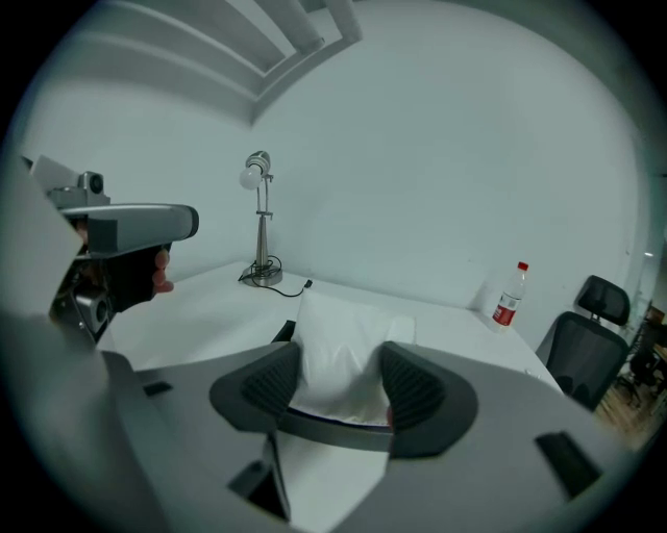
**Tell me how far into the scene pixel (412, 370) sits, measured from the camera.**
About 2.7 in

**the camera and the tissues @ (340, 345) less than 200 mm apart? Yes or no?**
Yes

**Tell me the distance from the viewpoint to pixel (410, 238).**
About 19.5 in

